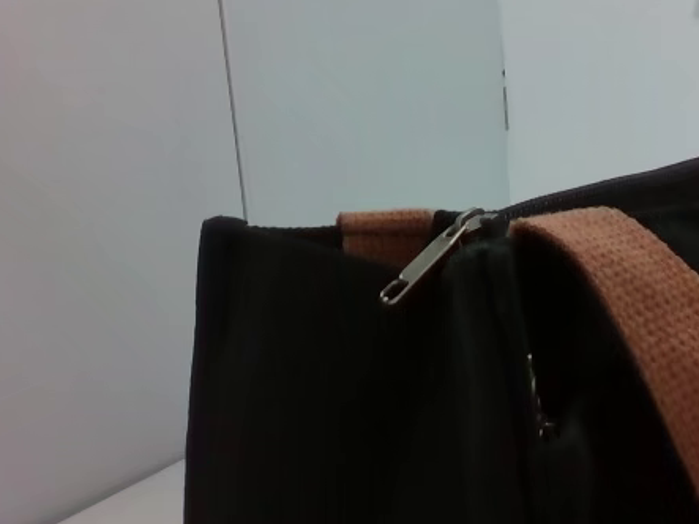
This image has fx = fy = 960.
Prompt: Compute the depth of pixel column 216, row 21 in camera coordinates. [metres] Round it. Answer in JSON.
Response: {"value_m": 0.66}

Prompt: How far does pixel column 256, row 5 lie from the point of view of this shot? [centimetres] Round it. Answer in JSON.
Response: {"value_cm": 69}

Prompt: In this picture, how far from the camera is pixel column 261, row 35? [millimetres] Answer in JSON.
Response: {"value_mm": 696}

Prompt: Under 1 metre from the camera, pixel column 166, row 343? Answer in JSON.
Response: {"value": true}

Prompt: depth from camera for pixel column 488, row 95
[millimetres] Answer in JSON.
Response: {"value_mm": 965}

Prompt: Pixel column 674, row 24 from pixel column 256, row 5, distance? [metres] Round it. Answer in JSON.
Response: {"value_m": 0.42}

